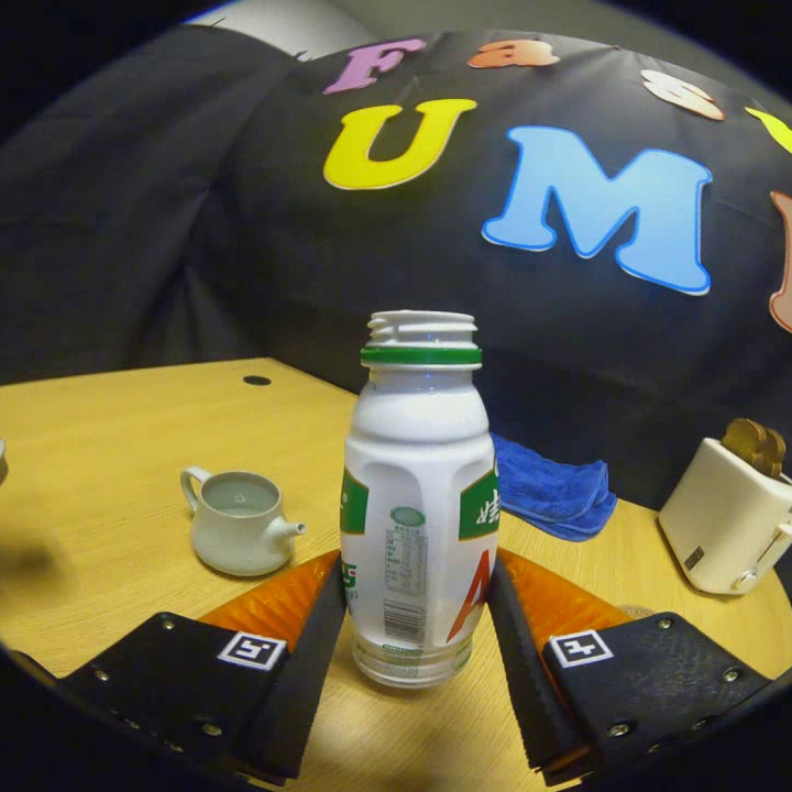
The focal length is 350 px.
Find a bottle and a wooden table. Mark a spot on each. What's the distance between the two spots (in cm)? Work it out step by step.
Bottle: at (419, 506), depth ≈ 9.0 cm
Wooden table: at (127, 440), depth ≈ 32.0 cm
Offset in the image plane ≈ 35.2 cm
Depth offset = 32.0 − 9.0 = 23.0 cm
Straight-line distance = √(offset in the image plane² + depth offset²) = √(35.2² + 23.0²) = 42.0 cm
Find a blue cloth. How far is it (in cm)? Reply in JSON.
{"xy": [550, 490], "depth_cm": 40.2}
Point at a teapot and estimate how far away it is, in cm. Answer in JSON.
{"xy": [239, 528], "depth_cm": 18.3}
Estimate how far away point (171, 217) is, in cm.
66.9
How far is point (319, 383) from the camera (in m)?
0.713
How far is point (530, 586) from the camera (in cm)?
10.1
